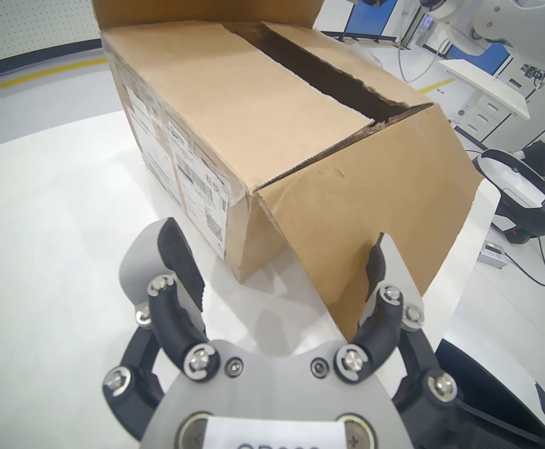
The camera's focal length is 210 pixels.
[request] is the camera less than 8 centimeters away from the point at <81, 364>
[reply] no
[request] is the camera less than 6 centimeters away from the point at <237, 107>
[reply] no
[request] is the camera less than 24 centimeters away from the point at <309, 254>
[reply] yes
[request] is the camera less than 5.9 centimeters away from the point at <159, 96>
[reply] no
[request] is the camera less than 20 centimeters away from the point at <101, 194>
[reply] no
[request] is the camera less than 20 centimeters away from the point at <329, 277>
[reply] yes
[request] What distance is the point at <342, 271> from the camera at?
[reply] 12.2 centimeters
